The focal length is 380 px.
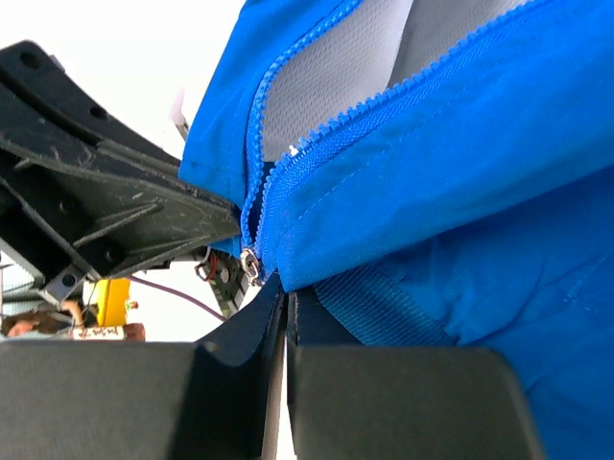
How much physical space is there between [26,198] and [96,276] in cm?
4.6

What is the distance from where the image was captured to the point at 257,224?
14.4cm

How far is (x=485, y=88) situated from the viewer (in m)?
0.10

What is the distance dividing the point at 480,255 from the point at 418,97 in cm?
5.4

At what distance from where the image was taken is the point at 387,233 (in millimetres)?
104

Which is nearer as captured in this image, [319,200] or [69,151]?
[319,200]

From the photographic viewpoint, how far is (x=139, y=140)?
16.9 centimetres

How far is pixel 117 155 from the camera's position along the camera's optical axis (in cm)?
16.2

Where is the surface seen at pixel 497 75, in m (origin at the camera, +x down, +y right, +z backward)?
(-0.042, 0.050, -0.098)

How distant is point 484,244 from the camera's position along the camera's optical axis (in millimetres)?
122

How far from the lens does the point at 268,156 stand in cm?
13.7

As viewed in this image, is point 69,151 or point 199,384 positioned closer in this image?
point 199,384

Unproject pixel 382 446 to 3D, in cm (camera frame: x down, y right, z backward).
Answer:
(1.6, 0.6, -2.9)

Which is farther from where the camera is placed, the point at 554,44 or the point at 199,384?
the point at 554,44

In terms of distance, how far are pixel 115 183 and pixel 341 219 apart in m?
0.10

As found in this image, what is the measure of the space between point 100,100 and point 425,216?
2.335 ft

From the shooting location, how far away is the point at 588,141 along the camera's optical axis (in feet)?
0.29
